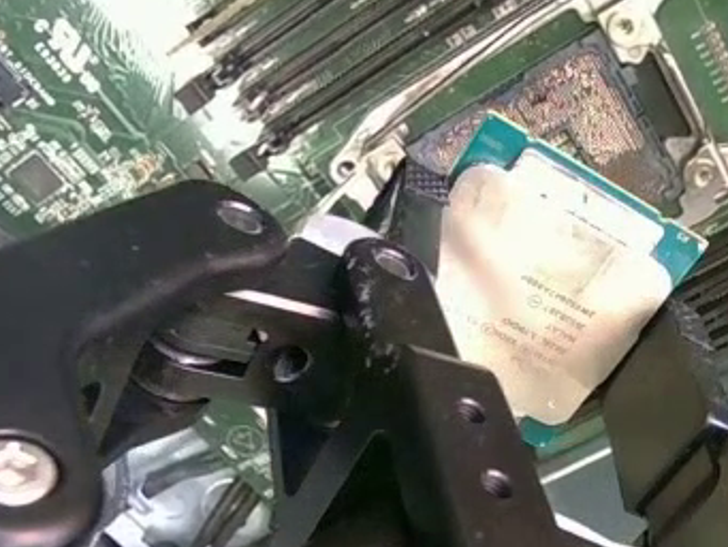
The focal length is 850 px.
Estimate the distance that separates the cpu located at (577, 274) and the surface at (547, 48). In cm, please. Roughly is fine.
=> 9cm
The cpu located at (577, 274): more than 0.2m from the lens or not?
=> no
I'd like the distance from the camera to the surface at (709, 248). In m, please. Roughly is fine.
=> 0.24m
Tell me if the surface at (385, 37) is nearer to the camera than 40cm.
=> yes
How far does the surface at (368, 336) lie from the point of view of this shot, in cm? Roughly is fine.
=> 10cm
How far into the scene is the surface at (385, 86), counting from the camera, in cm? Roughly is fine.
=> 23cm
